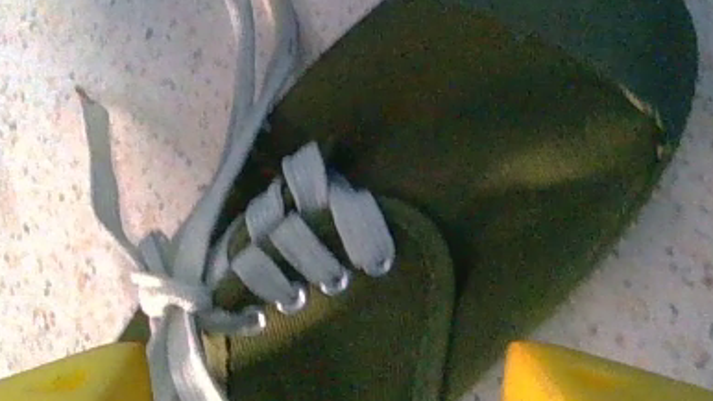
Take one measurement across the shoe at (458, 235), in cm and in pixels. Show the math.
Physical size ≈ 12.3 cm
Endpoints: (134, 271), (633, 216)
Size in the image = √((633 − 134)² + (271 − 216)²) = 502 px
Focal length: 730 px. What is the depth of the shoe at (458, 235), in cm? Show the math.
Depth = focal length × physical size ÷ size in the image = 730 × 12.3 ÷ 502 = 17.9 cm
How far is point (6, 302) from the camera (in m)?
0.28
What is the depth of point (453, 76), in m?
0.20
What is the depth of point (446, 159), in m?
0.19
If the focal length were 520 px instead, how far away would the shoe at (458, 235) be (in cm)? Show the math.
Depth = focal length × physical size ÷ size in the image = 520 × 12.3 ÷ 502 = 12.7 cm
